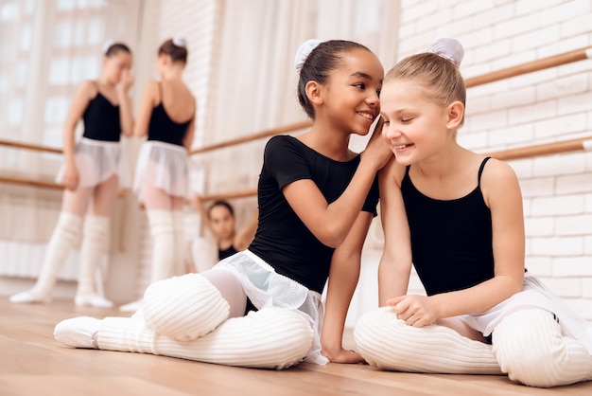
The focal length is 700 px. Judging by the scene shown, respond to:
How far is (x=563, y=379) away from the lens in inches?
49.3

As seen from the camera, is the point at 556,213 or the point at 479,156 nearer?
the point at 479,156

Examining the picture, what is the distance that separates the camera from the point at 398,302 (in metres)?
1.28

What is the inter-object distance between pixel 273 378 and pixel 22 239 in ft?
10.9

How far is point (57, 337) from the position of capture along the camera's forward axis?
137 centimetres

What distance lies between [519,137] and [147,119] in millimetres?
1580

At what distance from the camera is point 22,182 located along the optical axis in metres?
3.95

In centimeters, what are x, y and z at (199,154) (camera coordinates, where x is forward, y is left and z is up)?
(417, 57, 25)

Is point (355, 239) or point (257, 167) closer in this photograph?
point (355, 239)

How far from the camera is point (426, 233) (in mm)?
1452

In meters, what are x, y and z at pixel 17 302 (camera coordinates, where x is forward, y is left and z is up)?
(3.15, 1.24, -0.47)

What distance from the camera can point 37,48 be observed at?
4.21m

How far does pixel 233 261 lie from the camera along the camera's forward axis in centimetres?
145

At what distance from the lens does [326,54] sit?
5.02ft

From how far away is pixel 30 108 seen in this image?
13.7 feet

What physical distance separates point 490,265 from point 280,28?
2.40 m

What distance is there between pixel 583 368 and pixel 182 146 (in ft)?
7.46

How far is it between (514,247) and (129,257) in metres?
3.57

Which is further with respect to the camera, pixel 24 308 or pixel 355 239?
pixel 24 308

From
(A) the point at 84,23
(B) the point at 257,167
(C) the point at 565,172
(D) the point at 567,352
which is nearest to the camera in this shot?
(D) the point at 567,352

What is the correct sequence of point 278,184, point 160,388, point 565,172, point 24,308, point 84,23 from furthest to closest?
point 84,23
point 24,308
point 565,172
point 278,184
point 160,388

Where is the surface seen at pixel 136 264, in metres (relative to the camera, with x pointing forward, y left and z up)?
(4.59, 1.04, -0.43)

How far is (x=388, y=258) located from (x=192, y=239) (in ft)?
8.59
